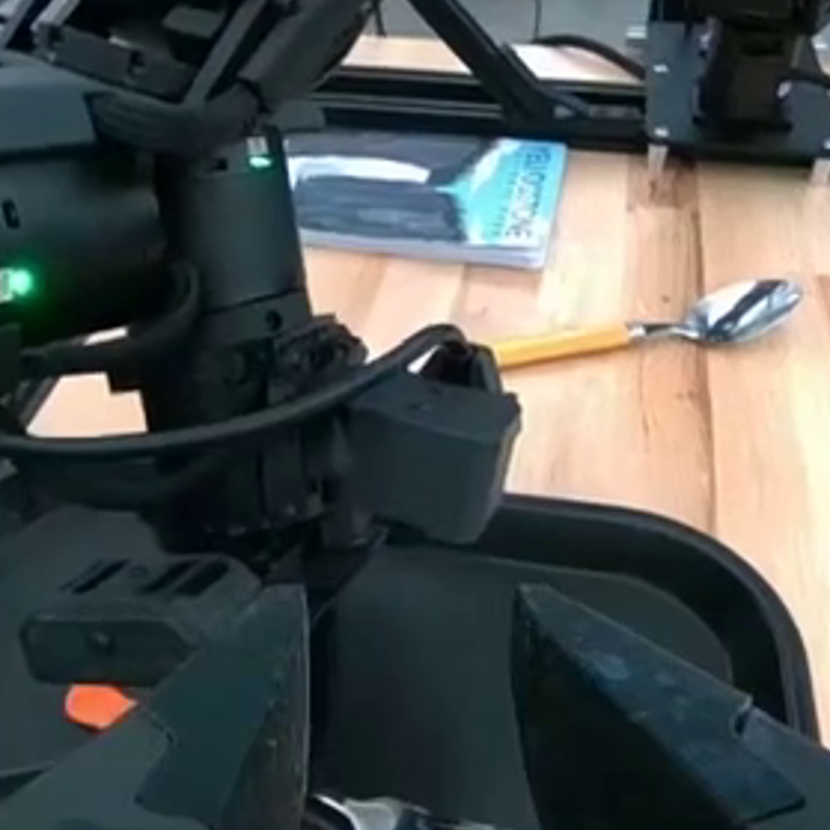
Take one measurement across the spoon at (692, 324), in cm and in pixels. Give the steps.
Actual span ≈ 14.6 cm
Opposite edges: (545, 362), (802, 297)
Span in pixels = sqrt((802 - 545)^2 + (362 - 297)^2) = 265 px
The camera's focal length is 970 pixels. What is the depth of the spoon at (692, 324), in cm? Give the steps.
Distance from the camera = focal length * actual span / span in pixels = 970 * 14.6 / 265 = 53.4 cm
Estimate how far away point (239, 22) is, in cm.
22.8
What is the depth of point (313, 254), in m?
0.59
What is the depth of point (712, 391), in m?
0.49
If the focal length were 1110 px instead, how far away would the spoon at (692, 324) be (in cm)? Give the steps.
Distance from the camera = focal length * actual span / span in pixels = 1110 * 14.6 / 265 = 61.2 cm
